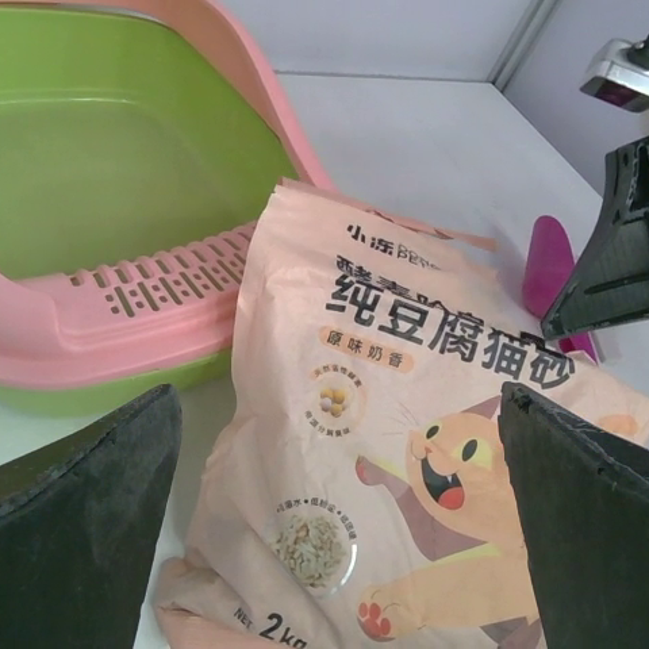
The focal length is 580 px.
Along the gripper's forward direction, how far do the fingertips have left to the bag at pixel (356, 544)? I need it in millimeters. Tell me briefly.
Approximately 21 millimetres.
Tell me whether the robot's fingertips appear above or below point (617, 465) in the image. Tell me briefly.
In the image, the robot's fingertips are above point (617, 465).
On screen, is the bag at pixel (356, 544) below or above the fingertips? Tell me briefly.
The bag at pixel (356, 544) appears below the fingertips in the frame.
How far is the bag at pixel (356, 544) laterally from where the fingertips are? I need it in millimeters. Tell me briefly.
Close to 7 millimetres right.
